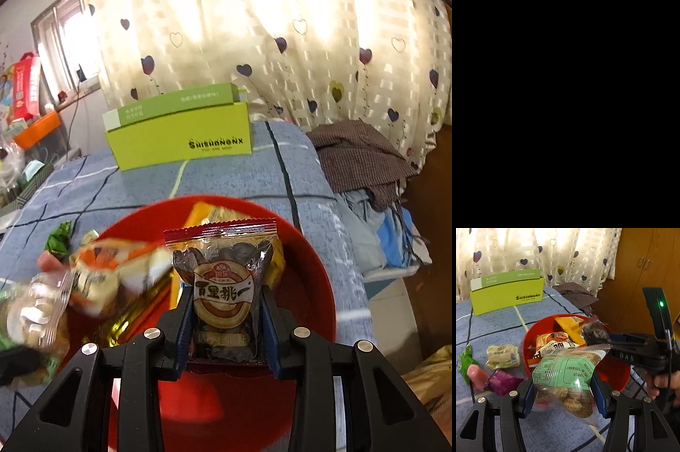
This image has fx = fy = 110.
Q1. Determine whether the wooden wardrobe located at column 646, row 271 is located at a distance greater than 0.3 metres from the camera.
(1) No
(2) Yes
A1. (2) Yes

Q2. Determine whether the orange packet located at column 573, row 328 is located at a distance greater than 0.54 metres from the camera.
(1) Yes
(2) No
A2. (2) No

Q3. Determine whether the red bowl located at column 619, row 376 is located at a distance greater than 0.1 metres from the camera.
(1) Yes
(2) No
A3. (1) Yes

